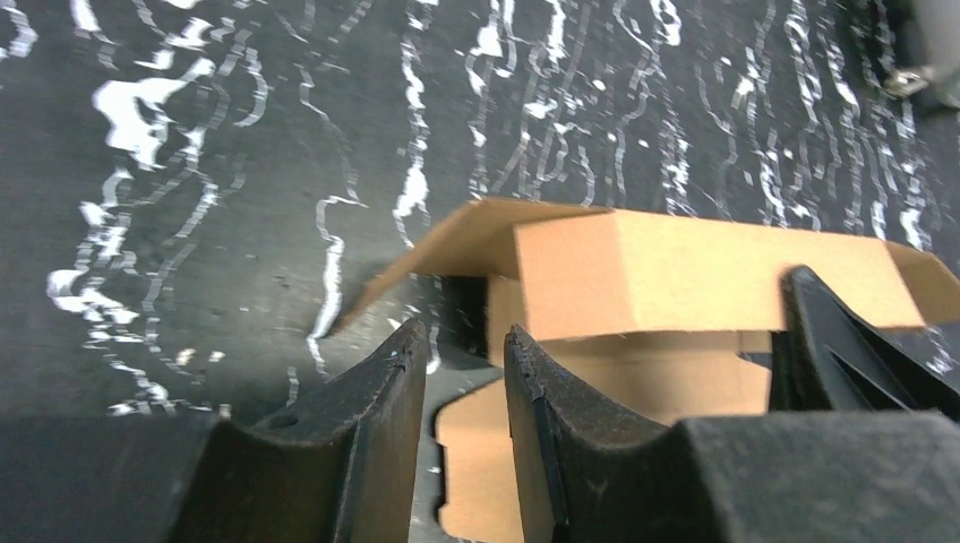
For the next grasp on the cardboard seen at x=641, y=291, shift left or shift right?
Right
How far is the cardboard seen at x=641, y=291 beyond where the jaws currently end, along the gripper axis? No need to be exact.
3 cm
